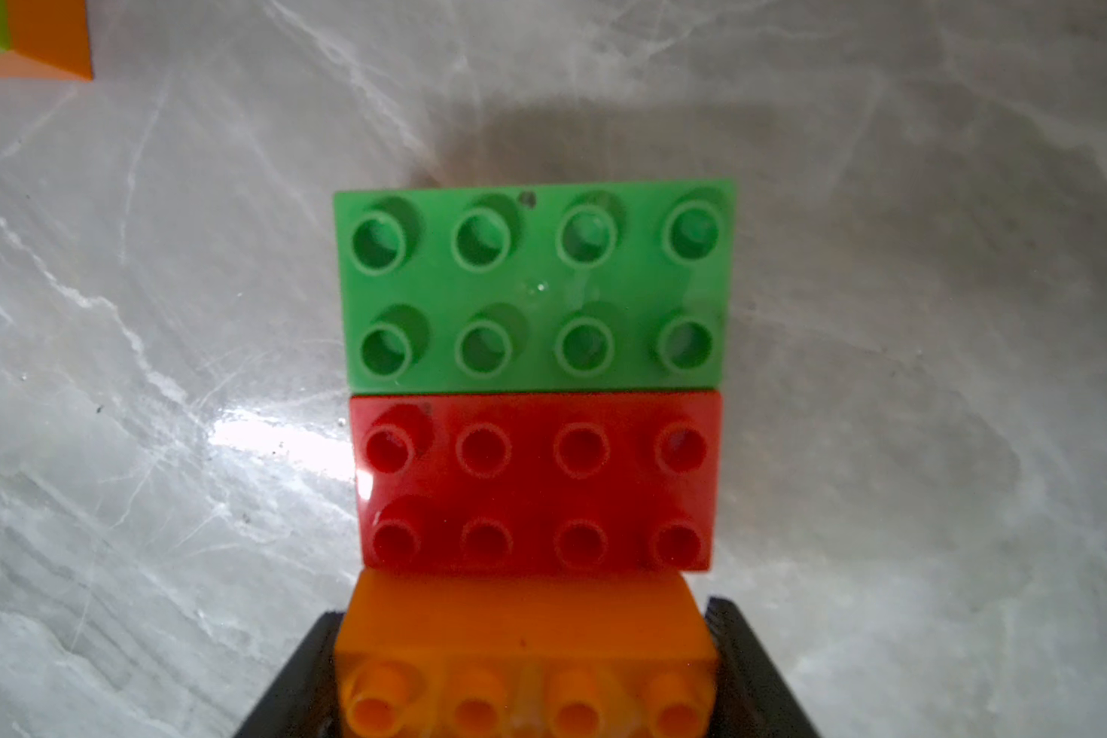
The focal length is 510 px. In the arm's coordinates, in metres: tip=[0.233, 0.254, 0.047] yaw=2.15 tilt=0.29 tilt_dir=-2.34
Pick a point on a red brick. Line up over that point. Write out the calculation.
Red brick: at (538, 482)
Spot straight below the gripper: (490, 642)
Error right in the picture ≈ 0.008 m
Error up in the picture ≈ 0.031 m
Picture right, in the arm's axes = (cos(yaw), sin(yaw)) = (cos(2.15), sin(2.15)) = (-0.547, 0.837)
Picture up, in the arm's axes = (-sin(yaw), cos(yaw)) = (-0.837, -0.547)
Move = error right * picture right + error up * picture up = 0.008 * (-0.547, 0.837) + 0.031 * (-0.837, -0.547) = (-0.030, -0.010) m
Target = tip + move = (0.233, 0.254) + (-0.030, -0.010) = (0.203, 0.244) m
Distance to move = sqrt((-0.030)^2 + (-0.010)^2) = 0.032 m
Lined up to begin with (within 0.02 m)? 0.032 >= 0.02, so no
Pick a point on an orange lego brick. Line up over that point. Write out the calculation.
Orange lego brick: at (518, 632)
Spot straight below the gripper: (490, 642)
Error right in the picture ≈ 0.005 m
Error up in the picture ≈ 0.008 m
Picture right, in the arm's axes = (cos(yaw), sin(yaw)) = (cos(2.15), sin(2.15)) = (-0.547, 0.837)
Picture up, in the arm's axes = (-sin(yaw), cos(yaw)) = (-0.837, -0.547)
Move = error right * picture right + error up * picture up = 0.005 * (-0.547, 0.837) + 0.008 * (-0.837, -0.547) = (-0.009, 0.000) m
Target = tip + move = (0.233, 0.254) + (-0.009, 0.000) = (0.224, 0.254) m
Distance to move = sqrt((-0.009)^2 + 0.000^2) = 0.009 m
Lined up to begin with (within 0.02 m)? 0.009 < 0.02, so yes
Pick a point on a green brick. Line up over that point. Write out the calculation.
Green brick: at (533, 286)
Spot straight below the gripper: (490, 642)
Error right in the picture ≈ 0.007 m
Error up in the picture ≈ 0.061 m
Picture right, in the arm's axes = (cos(yaw), sin(yaw)) = (cos(2.15), sin(2.15)) = (-0.547, 0.837)
Picture up, in the arm's axes = (-sin(yaw), cos(yaw)) = (-0.837, -0.547)
Move = error right * picture right + error up * picture up = 0.007 * (-0.547, 0.837) + 0.061 * (-0.837, -0.547) = (-0.055, -0.028) m
Target = tip + move = (0.233, 0.254) + (-0.055, -0.028) = (0.178, 0.226) m
Distance to move = sqrt((-0.055)^2 + (-0.028)^2) = 0.062 m
Lined up to begin with (within 0.02 m)? 0.062 >= 0.02, so no
